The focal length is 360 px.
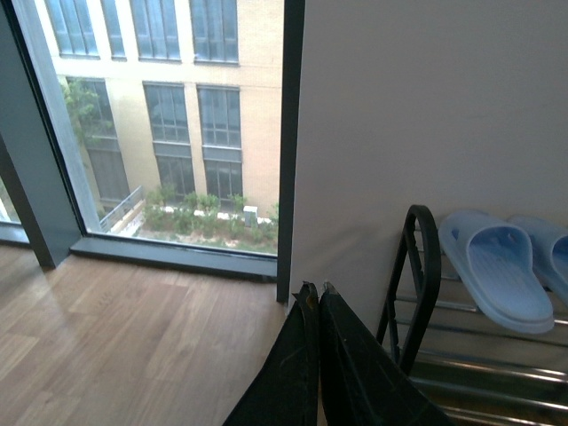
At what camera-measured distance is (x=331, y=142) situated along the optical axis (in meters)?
0.54

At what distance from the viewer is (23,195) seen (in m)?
1.02

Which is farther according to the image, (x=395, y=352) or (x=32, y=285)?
(x=32, y=285)

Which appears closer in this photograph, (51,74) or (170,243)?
(51,74)

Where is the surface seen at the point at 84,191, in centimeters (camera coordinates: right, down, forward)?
(-66.9, -9.1, 118.4)

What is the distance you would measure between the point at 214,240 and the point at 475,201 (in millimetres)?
841

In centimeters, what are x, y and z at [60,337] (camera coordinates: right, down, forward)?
(-59.0, 31.6, 92.9)

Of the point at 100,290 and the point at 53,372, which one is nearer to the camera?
the point at 53,372

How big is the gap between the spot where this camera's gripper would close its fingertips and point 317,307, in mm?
17

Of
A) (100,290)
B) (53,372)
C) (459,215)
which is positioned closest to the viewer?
(459,215)

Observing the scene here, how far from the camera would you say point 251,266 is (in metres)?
1.15

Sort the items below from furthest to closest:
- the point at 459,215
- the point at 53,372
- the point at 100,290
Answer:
the point at 100,290 → the point at 53,372 → the point at 459,215

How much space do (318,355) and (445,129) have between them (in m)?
0.51

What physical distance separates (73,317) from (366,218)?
2.871 ft

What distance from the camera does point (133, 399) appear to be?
0.79 metres

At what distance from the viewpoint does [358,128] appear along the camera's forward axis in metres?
0.52

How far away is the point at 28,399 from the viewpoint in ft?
2.58

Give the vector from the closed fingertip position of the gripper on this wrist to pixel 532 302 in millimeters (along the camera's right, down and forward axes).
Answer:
(269, 72, 289)

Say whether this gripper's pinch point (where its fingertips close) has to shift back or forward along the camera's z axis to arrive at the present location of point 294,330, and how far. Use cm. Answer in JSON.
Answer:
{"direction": "back", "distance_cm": 2.6}

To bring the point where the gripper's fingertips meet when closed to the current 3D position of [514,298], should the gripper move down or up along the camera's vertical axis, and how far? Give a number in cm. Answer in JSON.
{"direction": "down", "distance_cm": 7.0}

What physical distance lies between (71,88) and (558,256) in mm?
1171

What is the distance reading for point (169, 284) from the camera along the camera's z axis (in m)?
1.11

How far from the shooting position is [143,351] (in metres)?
0.89

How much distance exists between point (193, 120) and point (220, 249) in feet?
1.46

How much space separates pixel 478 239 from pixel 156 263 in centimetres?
98.7

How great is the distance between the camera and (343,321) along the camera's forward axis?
7.9 cm

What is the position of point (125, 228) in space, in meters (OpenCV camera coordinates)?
(-0.555, 0.036, 1.242)
